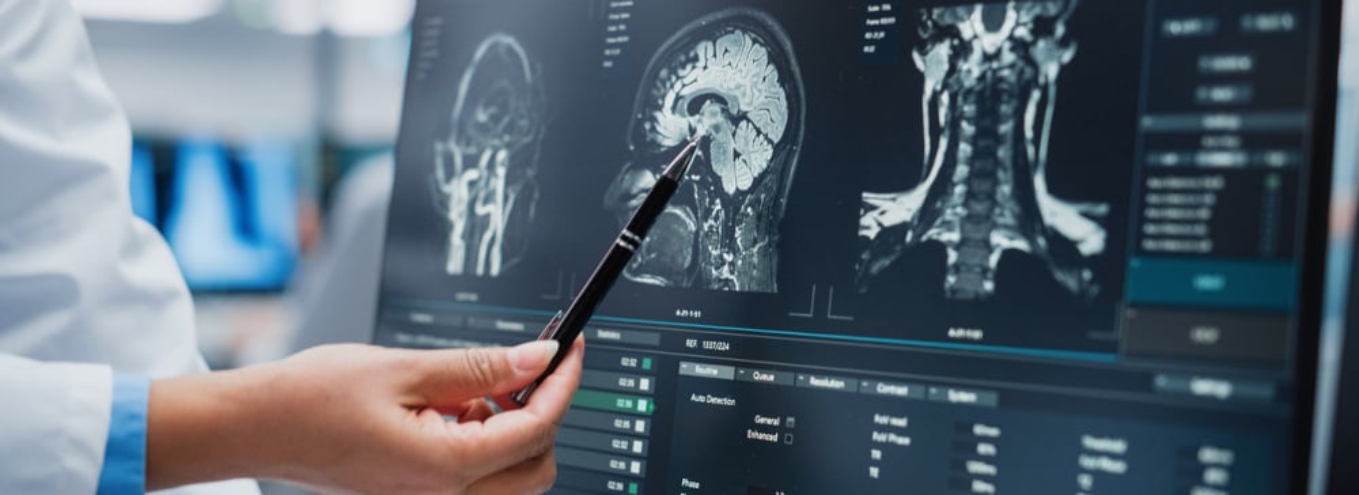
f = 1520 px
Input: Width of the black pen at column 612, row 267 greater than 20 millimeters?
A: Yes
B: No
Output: B: No
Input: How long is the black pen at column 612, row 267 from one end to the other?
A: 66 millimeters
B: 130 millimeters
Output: B: 130 millimeters
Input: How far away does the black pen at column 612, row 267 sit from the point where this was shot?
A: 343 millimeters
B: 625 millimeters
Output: B: 625 millimeters
